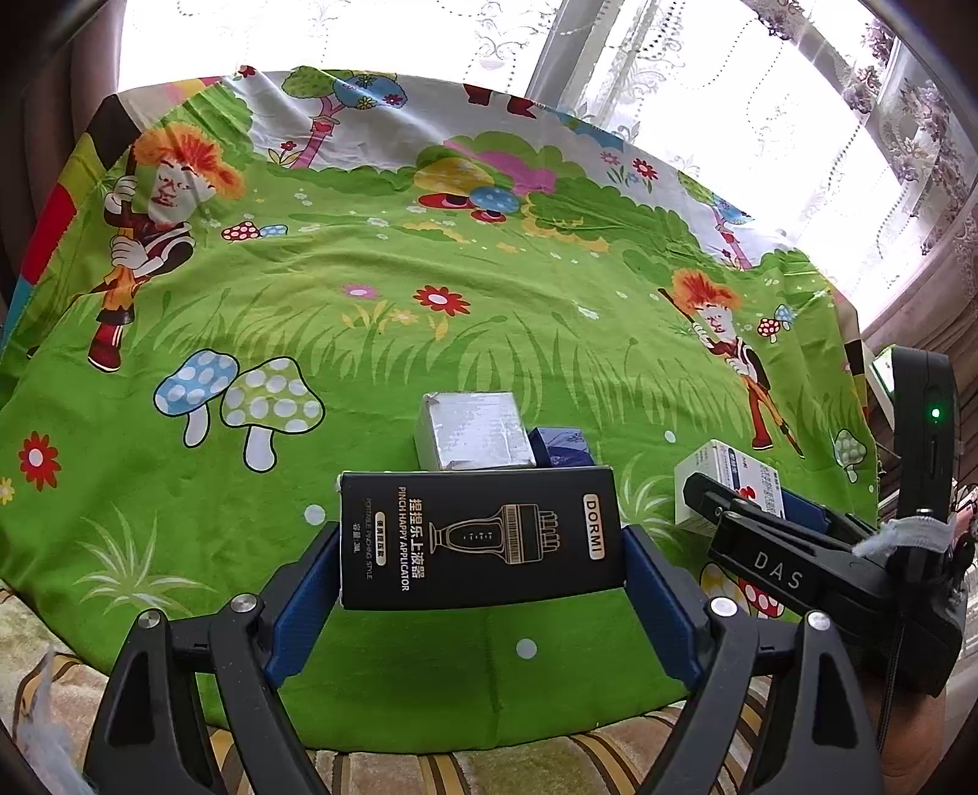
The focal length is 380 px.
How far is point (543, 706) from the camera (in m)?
0.13
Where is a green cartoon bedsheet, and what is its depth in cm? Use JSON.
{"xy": [307, 252], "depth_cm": 25.6}
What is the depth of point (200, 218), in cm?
22.5
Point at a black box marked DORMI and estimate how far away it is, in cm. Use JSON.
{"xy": [483, 536], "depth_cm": 9.8}
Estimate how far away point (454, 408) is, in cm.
16.6
